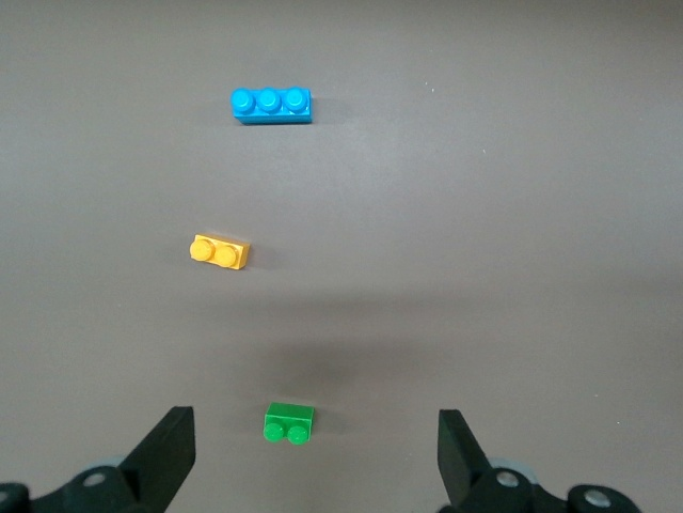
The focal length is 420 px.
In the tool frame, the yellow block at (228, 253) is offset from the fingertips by thirteen centimetres left, four centimetres up and thirty-six centimetres forward.
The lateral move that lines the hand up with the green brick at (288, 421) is six centimetres left.
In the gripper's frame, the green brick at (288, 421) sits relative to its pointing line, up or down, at eighteen centimetres down.
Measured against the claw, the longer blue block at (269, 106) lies left.
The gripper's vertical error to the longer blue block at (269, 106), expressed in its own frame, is twenty-two centimetres up.
